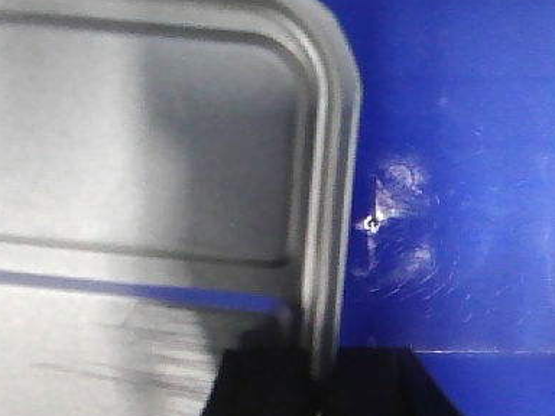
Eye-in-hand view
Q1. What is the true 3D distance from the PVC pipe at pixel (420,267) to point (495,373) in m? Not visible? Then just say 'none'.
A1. none

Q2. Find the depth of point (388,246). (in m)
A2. 0.315 meters

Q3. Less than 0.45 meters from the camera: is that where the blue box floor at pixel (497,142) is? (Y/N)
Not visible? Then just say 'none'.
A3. Y

